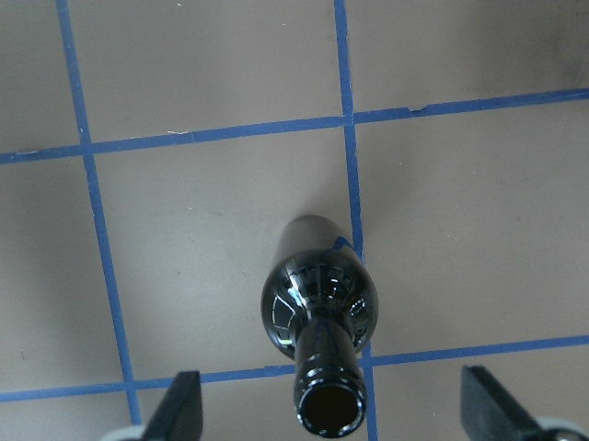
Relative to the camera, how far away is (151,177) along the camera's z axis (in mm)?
395

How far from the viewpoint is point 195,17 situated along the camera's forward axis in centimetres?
37.1

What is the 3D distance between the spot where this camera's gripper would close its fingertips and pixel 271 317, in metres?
0.089

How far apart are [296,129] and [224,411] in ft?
0.963

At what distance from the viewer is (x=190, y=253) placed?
407mm

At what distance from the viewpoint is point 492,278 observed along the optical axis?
41.1cm

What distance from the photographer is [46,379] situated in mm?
429

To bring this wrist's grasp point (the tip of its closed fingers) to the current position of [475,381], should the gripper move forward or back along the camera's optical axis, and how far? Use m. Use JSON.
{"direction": "back", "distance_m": 0.025}

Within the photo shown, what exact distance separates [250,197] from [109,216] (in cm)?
13.4

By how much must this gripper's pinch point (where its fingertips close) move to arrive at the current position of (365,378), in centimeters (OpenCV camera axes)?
(5.6, 10.3, 26.9)

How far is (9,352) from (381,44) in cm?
46.7

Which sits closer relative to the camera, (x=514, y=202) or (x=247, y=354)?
(x=514, y=202)

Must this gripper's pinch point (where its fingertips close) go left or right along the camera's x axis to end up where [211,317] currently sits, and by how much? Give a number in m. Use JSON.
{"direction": "left", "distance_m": 0.098}

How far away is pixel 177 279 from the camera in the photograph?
411mm

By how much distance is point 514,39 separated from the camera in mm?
374

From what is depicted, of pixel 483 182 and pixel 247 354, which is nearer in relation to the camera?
pixel 483 182

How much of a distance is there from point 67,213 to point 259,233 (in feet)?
0.595

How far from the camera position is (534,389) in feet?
1.414

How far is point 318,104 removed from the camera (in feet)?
1.259

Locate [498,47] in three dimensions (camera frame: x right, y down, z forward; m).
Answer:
(0.176, -0.151, 0.375)

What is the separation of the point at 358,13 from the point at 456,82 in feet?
0.350

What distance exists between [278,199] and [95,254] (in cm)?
18.3

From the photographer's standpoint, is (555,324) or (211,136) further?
(555,324)

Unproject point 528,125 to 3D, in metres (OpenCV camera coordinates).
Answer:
(0.209, -0.084, 0.387)

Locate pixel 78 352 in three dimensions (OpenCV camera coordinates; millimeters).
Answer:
(-221, 135, 424)
